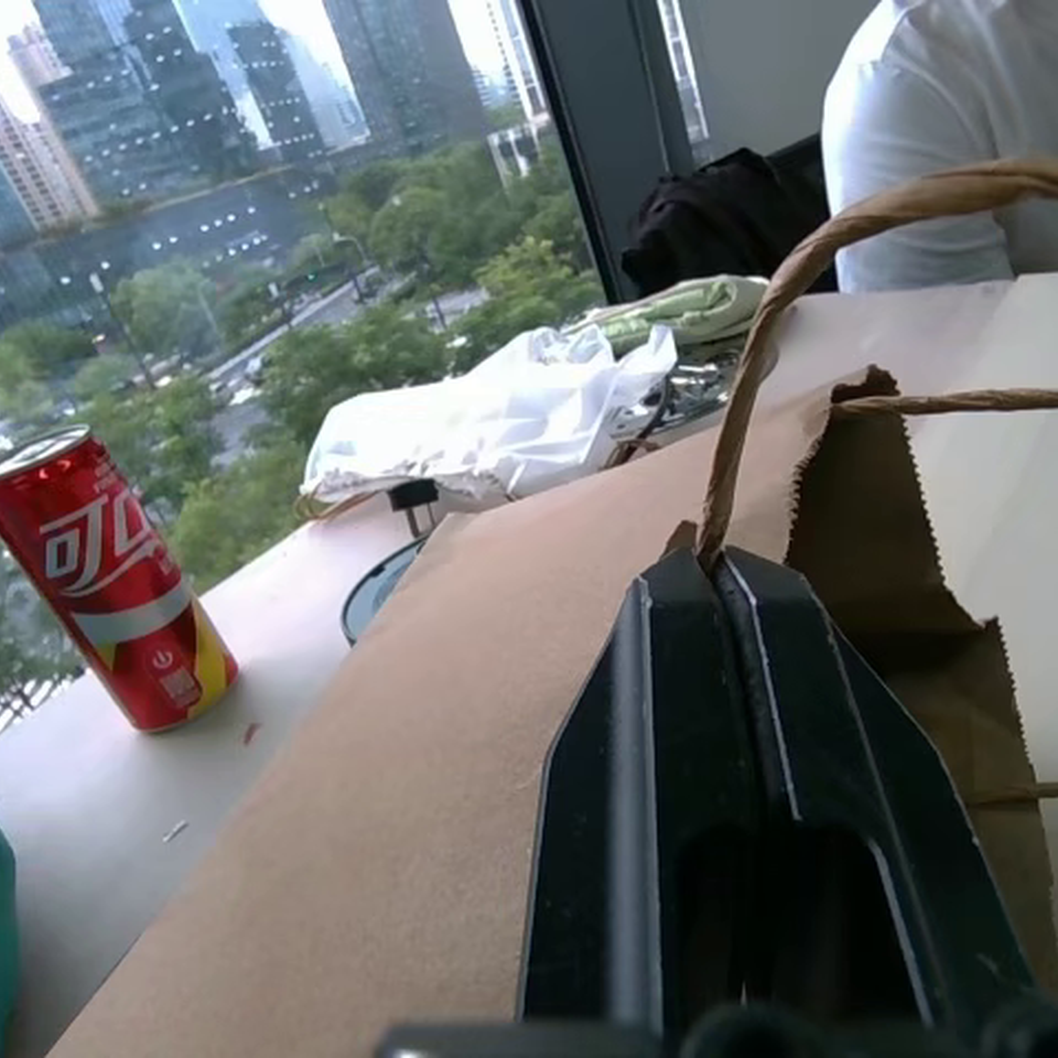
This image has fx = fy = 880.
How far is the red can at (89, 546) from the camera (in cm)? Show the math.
Real size ≈ 15.4 cm
Edges: (20, 448), (206, 710)
Size in pixels = √((206 − 20)² + (710 − 448)²) = 321 px
Distance = focal length × real size ÷ size in pixels = 880 × 15.4 ÷ 321 = 42.2 cm
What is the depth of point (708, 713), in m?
0.065
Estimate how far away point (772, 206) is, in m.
0.920
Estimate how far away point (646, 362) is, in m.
0.595
